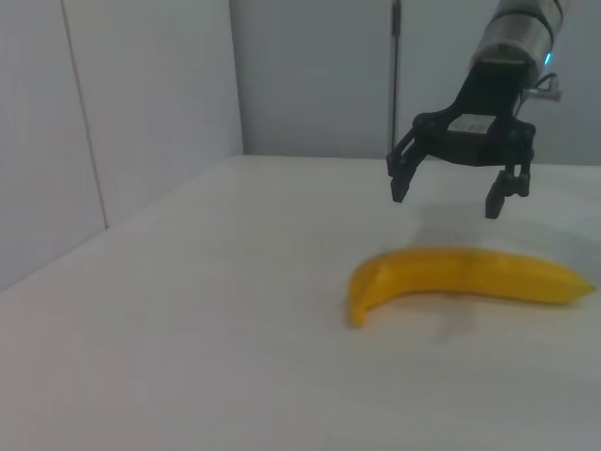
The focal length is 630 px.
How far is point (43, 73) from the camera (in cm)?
60.9
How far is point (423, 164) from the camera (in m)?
0.864
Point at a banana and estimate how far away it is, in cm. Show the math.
Location: (448, 270)
Opposite edges: (348, 291), (563, 267)
Span in the image = √((563 - 348)² + (291 - 267)²) = 216 px
True span ≈ 16.8 cm
Distance = focal length × true span / span in the image = 630 × 16.8 / 216 = 49.0 cm
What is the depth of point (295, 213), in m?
0.732
